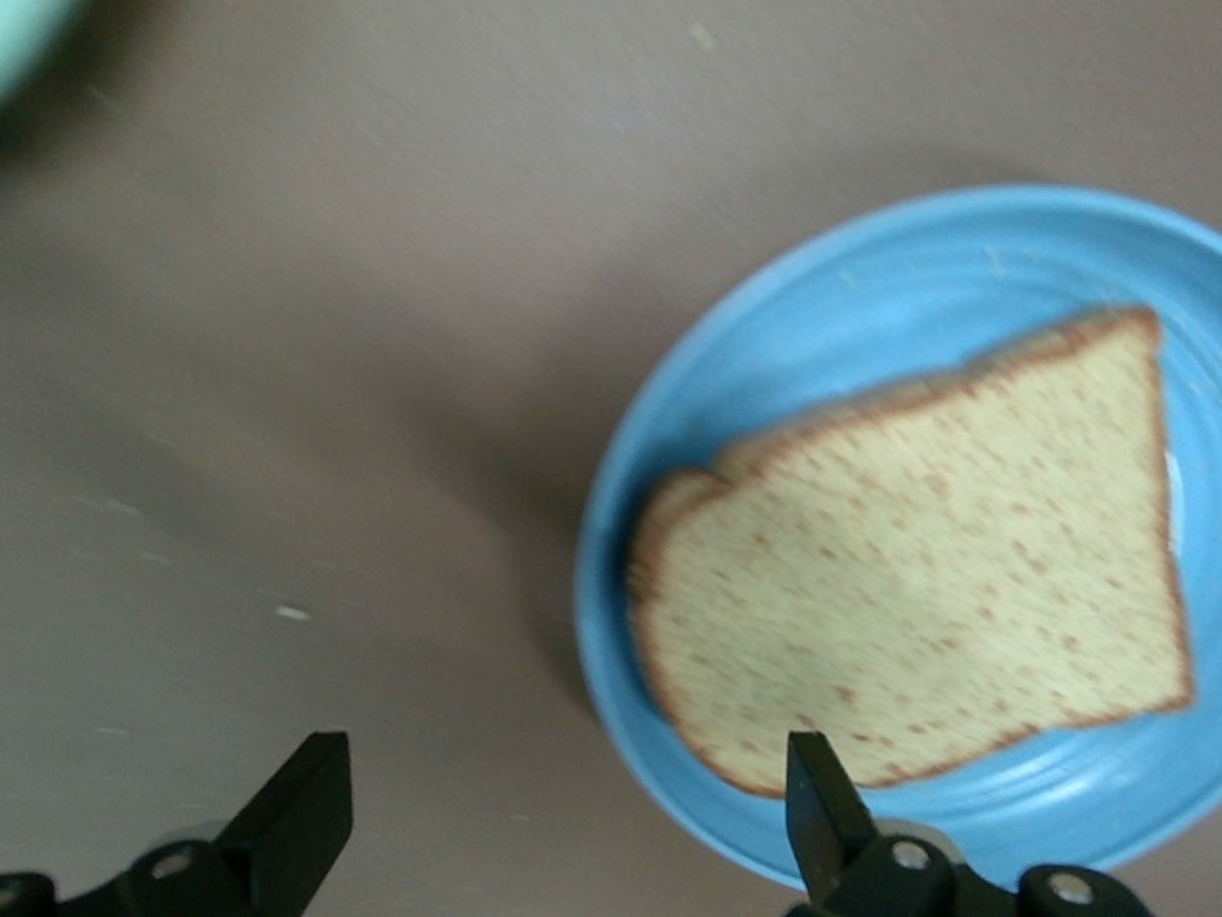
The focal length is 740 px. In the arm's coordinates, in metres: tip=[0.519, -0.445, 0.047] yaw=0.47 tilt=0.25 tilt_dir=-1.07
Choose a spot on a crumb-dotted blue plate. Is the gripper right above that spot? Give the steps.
Crumb-dotted blue plate: pixel (927, 281)
Spot straight below the gripper: (580, 612)
Offset right in the picture ~ 0.088 m
Offset up in the picture ~ 0.094 m
Picture right, in the arm's axes = (cos(yaw), sin(yaw)) = (cos(0.47), sin(0.47)) = (0.892, 0.453)
Picture up, in the arm's axes = (-sin(yaw), cos(yaw)) = (-0.453, 0.892)
Move = offset right * picture right + offset up * picture up = 0.088 * (0.892, 0.453) + 0.094 * (-0.453, 0.892) = (0.036, 0.124) m
New position = tip + move = (0.519, -0.445) + (0.036, 0.124) = (0.555, -0.321) m
Length of the move = sqrt(0.036**2 + 0.124**2) = 0.129 m
Lined up (within 0.02 m)? 0.129 >= 0.02, so no
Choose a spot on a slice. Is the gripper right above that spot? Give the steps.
Slice: pixel (923, 574)
Spot straight below the gripper: (580, 612)
Offset right in the picture ~ 0.089 m
Offset up in the picture ~ 0.023 m
Picture right, in the arm's axes = (cos(yaw), sin(yaw)) = (cos(0.47), sin(0.47)) = (0.892, 0.453)
Picture up, in the arm's axes = (-sin(yaw), cos(yaw)) = (-0.453, 0.892)
Move = offset right * picture right + offset up * picture up = 0.089 * (0.892, 0.453) + 0.023 * (-0.453, 0.892) = (0.069, 0.061) m
New position = tip + move = (0.519, -0.445) + (0.069, 0.061) = (0.588, -0.384) m
Length of the move = sqrt(0.069**2 + 0.061**2) = 0.092 m
Lined up (within 0.02 m)? 0.092 >= 0.02, so no
